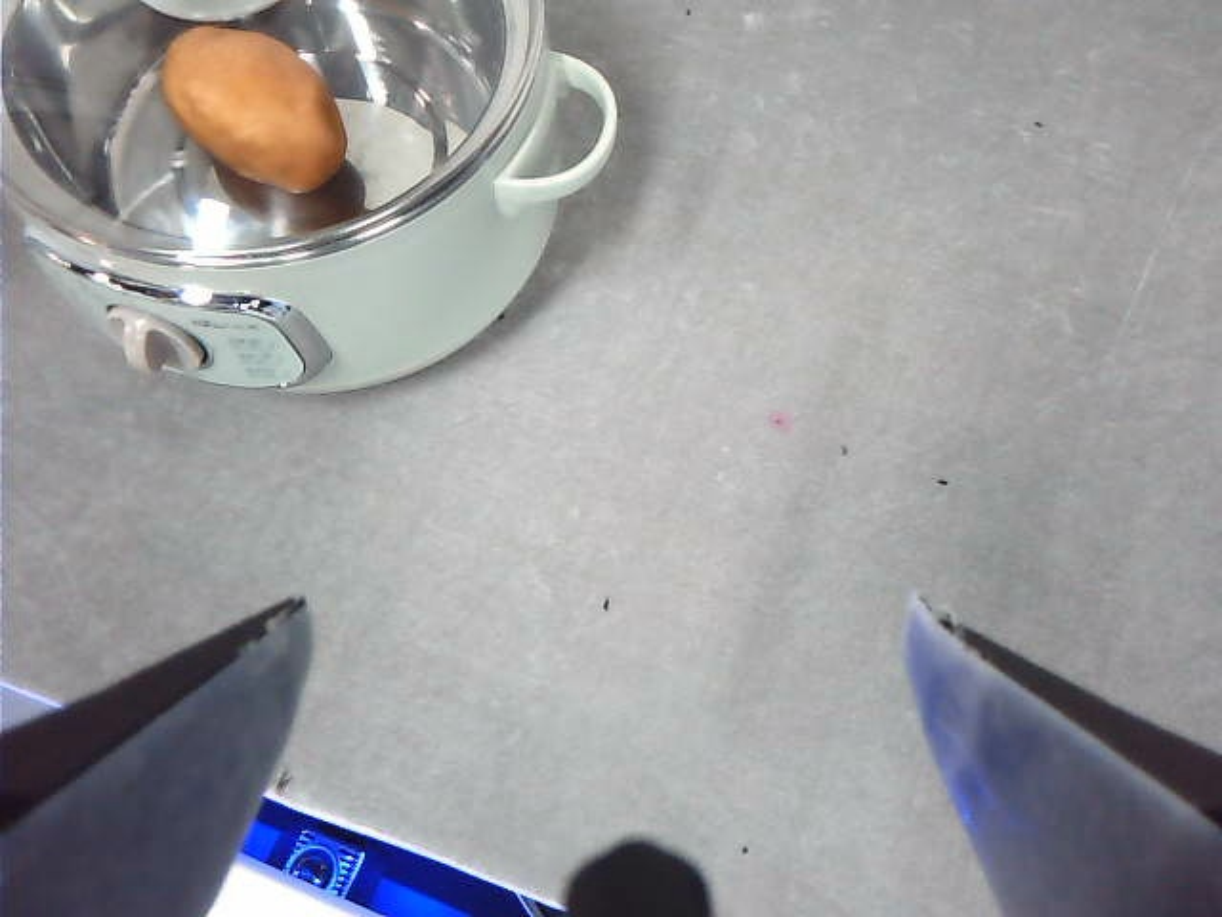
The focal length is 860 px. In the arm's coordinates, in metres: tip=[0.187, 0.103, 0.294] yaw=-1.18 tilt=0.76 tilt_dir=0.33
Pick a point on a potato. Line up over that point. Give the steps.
Potato: at (251, 107)
Where the gripper would land: (579, 743)
Gap right in the image ≈ -0.152 m
Gap up in the image ≈ 0.252 m
Image right, in the arm's axes = (cos(yaw), sin(yaw)) = (cos(-1.18), sin(-1.18)) = (0.381, -0.925)
Image up, in the arm's axes = (-sin(yaw), cos(yaw)) = (0.925, 0.381)
Move = gap right * image right + gap up * image up = -0.152 * (0.381, -0.925) + 0.252 * (0.925, 0.381) = (0.175, 0.237) m
Target = tip + move = (0.187, 0.103) + (0.175, 0.237) = (0.362, 0.340) m
Length of the move = sqrt(0.175^2 + 0.237^2) = 0.295 m
Lined up before moving (within 0.02 m)? 0.295 >= 0.02, so no
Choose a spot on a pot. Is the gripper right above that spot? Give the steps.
Pot: at (384, 287)
Where the gripper would land: (579, 743)
Gap right in the image ≈ -0.088 m
Gap up in the image ≈ 0.169 m
Image right, in the arm's axes = (cos(yaw), sin(yaw)) = (cos(-1.18), sin(-1.18)) = (0.381, -0.925)
Image up, in the arm's axes = (-sin(yaw), cos(yaw)) = (0.925, 0.381)
Move = gap right * image right + gap up * image up = -0.088 * (0.381, -0.925) + 0.169 * (0.925, 0.381) = (0.123, 0.146) m
Target = tip + move = (0.187, 0.103) + (0.123, 0.146) = (0.310, 0.249) m
Length of the move = sqrt(0.123^2 + 0.146^2) = 0.191 m
Lined up (within 0.02 m)? 0.191 >= 0.02, so no
